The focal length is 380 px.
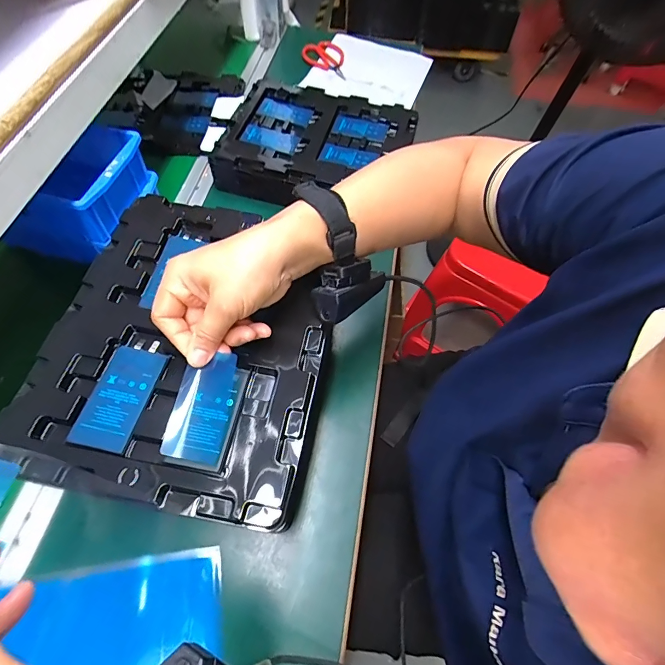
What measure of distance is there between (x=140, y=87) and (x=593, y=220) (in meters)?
0.77

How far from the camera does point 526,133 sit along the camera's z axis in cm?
224.9

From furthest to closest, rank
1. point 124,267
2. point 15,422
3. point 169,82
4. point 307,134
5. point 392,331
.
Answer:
point 392,331, point 169,82, point 307,134, point 124,267, point 15,422

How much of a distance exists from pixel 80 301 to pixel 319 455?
27.5 cm

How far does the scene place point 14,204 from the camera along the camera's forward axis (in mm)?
314

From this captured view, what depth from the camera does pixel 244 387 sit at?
0.31 metres

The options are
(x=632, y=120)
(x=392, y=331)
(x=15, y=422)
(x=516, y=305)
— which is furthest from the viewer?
(x=632, y=120)

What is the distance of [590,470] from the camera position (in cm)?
8.0

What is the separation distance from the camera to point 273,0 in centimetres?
75.5

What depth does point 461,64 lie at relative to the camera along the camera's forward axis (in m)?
1.92

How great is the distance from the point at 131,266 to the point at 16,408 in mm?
149

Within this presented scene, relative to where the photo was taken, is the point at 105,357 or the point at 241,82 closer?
the point at 105,357

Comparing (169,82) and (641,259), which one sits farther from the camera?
(169,82)

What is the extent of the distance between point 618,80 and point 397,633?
2457mm

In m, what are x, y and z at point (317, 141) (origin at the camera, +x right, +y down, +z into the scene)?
(-0.024, -0.292, 0.591)

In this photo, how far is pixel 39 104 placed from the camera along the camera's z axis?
0.33 m

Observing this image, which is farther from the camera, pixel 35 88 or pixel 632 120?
pixel 632 120

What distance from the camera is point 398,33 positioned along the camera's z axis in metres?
1.82

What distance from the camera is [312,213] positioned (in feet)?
0.98

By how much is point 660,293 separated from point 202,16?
99.0 cm

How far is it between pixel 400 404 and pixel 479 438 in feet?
0.77

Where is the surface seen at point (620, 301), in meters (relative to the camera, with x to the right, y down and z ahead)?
(0.159, -0.017, 0.212)

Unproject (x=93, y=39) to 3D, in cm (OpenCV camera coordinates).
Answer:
(-22.9, -28.1, 37.0)
